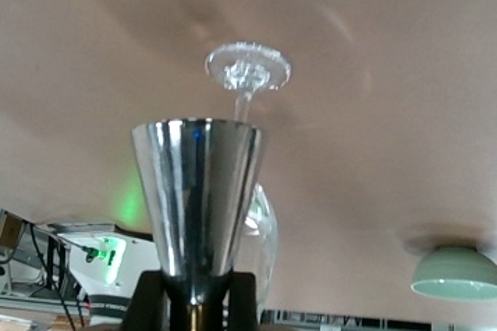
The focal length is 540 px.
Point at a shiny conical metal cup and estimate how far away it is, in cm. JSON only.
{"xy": [199, 163], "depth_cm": 14.2}
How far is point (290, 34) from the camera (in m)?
0.394
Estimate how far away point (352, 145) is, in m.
0.541
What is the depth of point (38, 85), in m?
0.517
